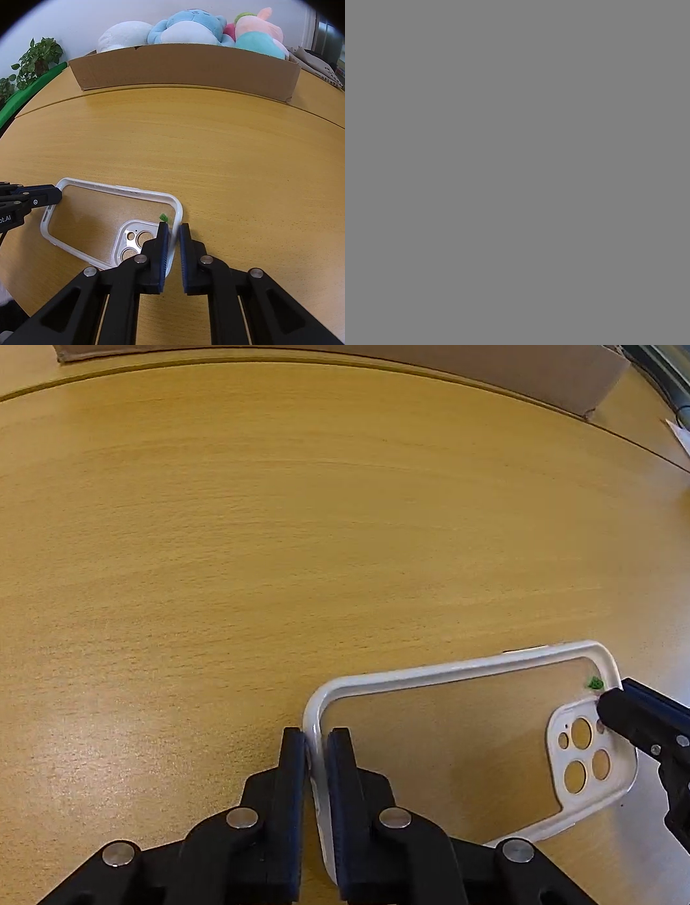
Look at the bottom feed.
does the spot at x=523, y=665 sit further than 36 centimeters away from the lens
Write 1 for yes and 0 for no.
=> 0
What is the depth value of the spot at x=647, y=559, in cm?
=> 23.6 centimeters.
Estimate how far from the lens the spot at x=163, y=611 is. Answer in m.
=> 0.139 meters.
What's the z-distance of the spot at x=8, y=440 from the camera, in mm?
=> 153 millimeters.
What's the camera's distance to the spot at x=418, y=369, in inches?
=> 9.4 inches.
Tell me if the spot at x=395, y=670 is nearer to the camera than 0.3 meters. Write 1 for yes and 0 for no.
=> 1
